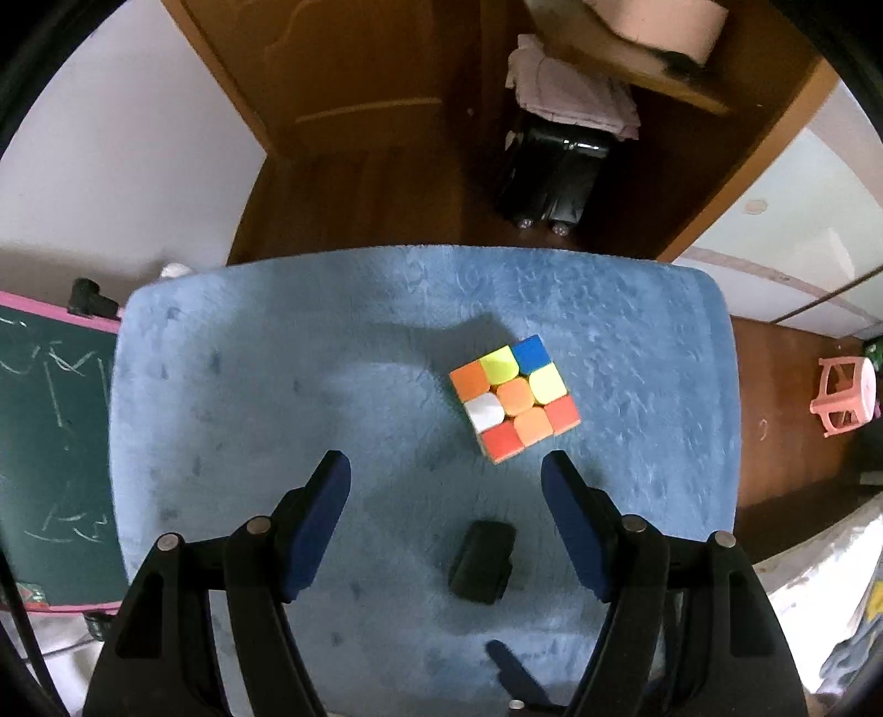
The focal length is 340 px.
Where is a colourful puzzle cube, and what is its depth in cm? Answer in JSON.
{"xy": [513, 394], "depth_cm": 17.5}
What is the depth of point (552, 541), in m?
0.207
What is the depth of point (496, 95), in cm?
78.3
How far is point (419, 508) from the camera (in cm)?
21.9
